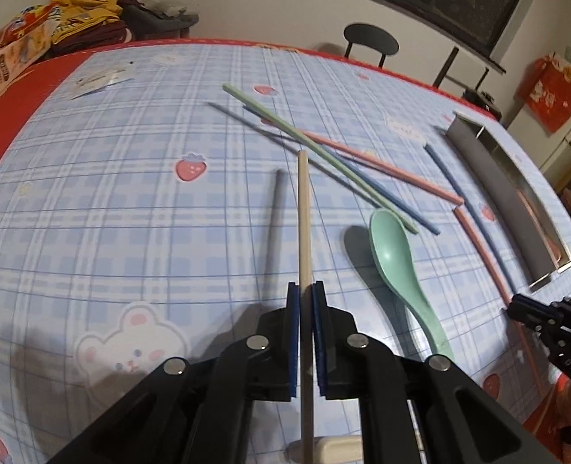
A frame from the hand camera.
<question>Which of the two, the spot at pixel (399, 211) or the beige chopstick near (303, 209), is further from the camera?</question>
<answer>the spot at pixel (399, 211)</answer>
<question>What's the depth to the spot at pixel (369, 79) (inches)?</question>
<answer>15.8 inches</answer>
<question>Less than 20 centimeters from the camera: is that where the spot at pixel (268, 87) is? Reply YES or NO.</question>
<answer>NO</answer>
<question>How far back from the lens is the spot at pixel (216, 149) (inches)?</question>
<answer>8.2 inches</answer>
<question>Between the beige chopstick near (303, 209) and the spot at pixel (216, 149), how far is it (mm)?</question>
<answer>107 millimeters</answer>
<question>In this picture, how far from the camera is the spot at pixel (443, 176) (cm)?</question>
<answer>26.9 centimeters</answer>
